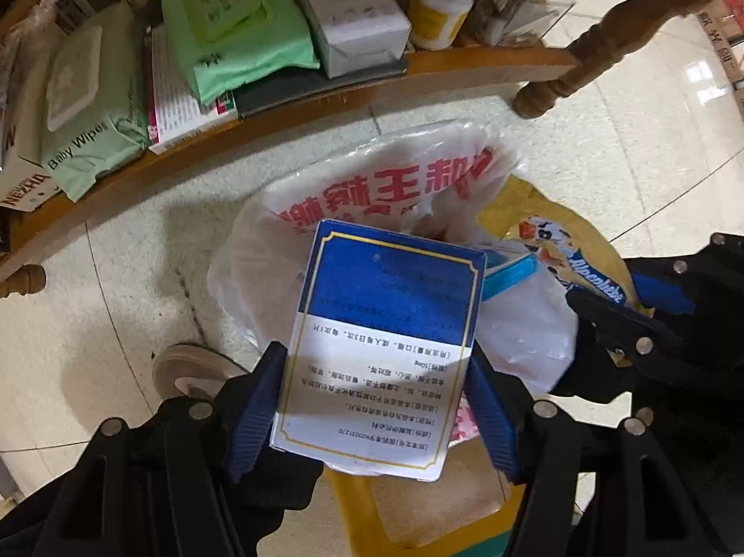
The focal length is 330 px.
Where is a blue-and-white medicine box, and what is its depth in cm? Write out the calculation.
Location: (382, 330)
Endpoints: (292, 335), (466, 372)
Span in pixels = √((466 − 292)² + (372 − 335)²) = 178 px
Real span ≈ 5.9 cm
Depth = focal length × real span / span in pixels = 330 × 5.9 / 178 = 10.9 cm
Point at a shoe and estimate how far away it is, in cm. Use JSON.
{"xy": [190, 367], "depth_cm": 35.1}
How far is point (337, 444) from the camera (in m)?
0.097
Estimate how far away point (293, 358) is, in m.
0.102
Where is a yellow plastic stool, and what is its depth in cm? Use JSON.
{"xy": [354, 531], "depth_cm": 28.8}
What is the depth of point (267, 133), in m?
0.281
